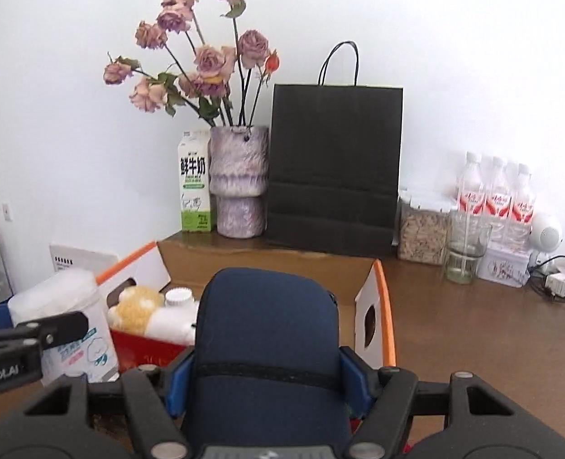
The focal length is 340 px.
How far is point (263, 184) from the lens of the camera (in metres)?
0.714

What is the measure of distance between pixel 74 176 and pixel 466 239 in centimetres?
117.2

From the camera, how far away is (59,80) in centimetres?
92.2

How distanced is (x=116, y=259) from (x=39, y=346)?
102.6 centimetres

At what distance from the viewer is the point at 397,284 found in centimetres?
53.7

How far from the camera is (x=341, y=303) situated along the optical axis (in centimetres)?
46.5

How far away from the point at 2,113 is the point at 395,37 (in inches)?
62.17

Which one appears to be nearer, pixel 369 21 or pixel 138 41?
pixel 138 41

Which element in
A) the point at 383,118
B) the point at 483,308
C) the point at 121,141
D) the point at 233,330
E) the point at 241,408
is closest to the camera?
the point at 241,408

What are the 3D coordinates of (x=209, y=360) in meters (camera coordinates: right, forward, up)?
(-0.027, 0.116, -0.048)

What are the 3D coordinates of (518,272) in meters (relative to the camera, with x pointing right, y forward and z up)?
(0.452, 0.525, -0.066)

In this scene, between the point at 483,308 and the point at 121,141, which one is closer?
the point at 483,308

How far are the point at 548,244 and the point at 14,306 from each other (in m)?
0.838

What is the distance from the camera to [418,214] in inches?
23.72

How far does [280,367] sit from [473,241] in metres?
0.538

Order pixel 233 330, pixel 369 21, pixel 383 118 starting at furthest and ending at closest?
pixel 369 21, pixel 383 118, pixel 233 330

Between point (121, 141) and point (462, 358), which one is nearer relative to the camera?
point (462, 358)

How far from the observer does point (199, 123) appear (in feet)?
2.680

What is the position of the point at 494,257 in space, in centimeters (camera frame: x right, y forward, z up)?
(40.2, 54.6, -4.1)

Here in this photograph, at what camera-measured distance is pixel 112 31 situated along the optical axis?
81.0cm

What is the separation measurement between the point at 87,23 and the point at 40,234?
2.890ft

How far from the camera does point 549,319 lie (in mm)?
416

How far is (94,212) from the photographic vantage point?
3.341 feet
